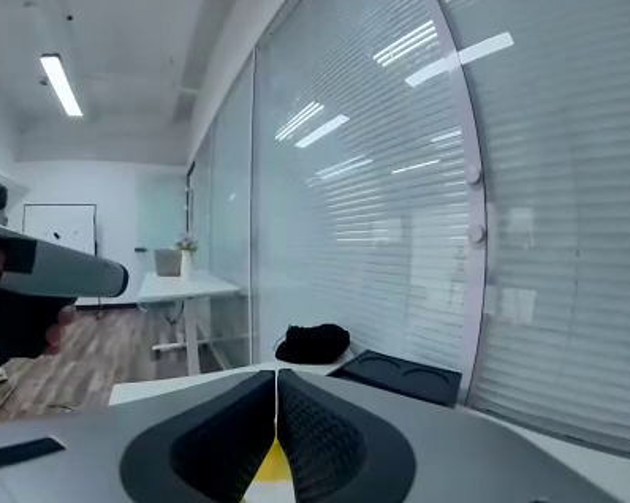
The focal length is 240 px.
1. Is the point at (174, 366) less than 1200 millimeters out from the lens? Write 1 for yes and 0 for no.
0
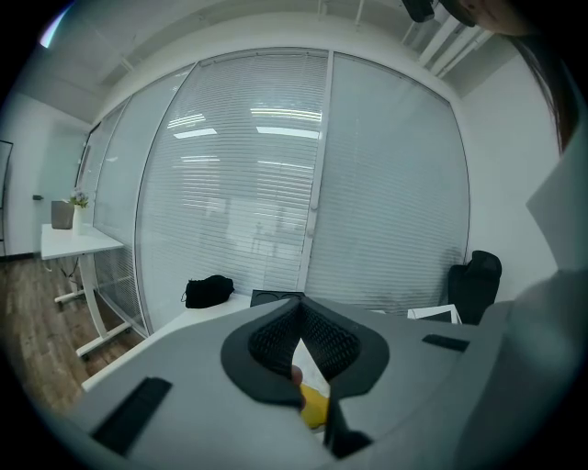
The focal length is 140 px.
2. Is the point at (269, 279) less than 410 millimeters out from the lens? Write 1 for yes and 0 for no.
0
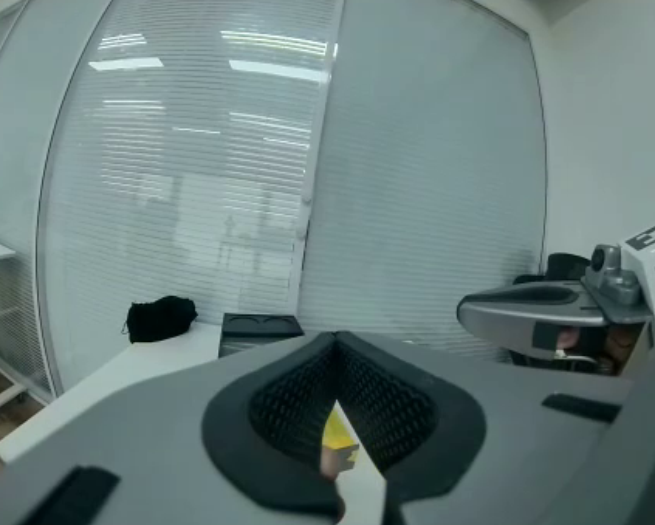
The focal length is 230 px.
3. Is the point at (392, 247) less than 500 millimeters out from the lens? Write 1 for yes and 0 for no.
0
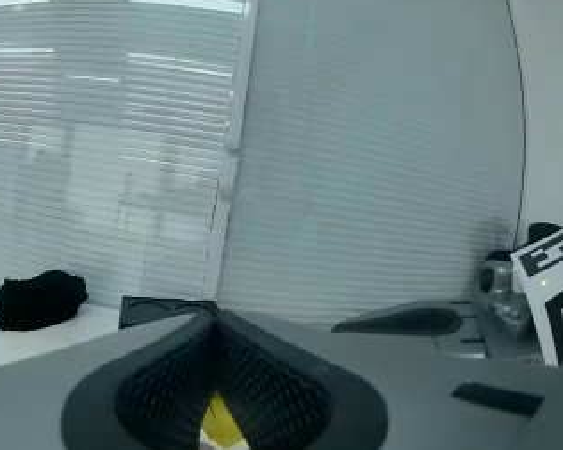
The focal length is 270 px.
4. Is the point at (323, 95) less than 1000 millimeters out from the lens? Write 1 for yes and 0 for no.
1
